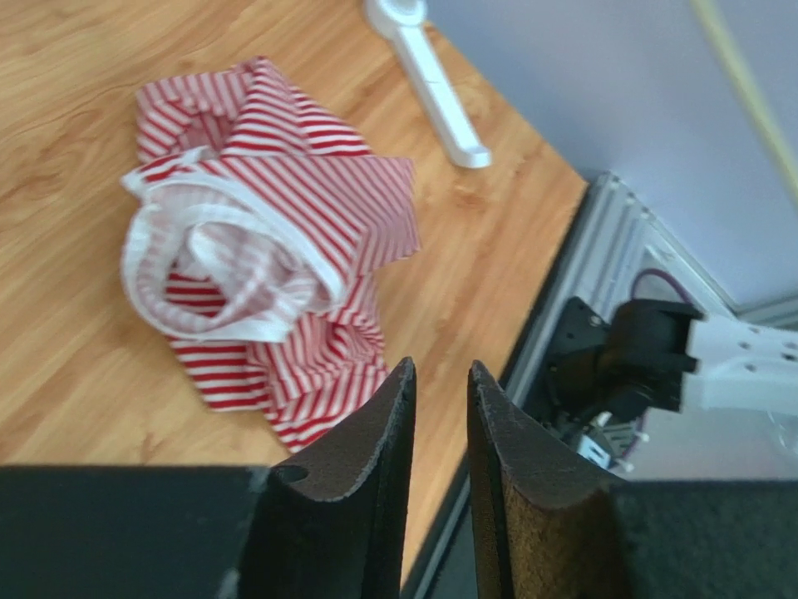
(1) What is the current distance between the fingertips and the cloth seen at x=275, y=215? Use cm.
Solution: 22.2
